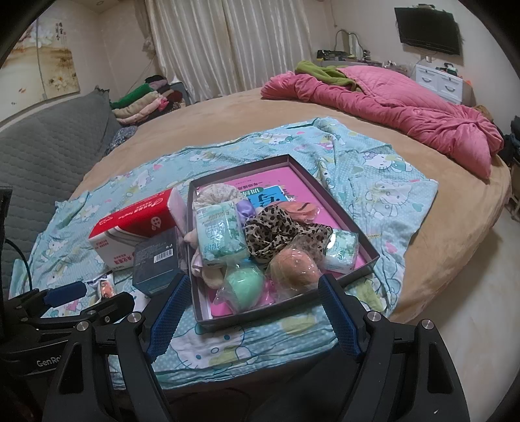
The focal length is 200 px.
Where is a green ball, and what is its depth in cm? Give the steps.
Pixel: (246, 281)
Edges: (241, 268), (254, 305)
Size in pixels = sqrt((254 - 241)^2 + (305 - 268)^2) = 39 px
True size: about 4.1 cm
Distance from the camera = focal length * true size / size in pixels = 200 * 4.1 / 39 = 21.0 cm
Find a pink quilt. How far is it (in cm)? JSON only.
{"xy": [390, 100], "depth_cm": 52.7}
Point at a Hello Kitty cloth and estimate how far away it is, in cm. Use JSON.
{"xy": [385, 194], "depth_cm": 31.4}
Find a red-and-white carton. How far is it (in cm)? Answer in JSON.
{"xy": [114, 238], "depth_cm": 26.0}
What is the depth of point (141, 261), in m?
0.231
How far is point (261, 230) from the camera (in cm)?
23.6
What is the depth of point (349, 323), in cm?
7.2
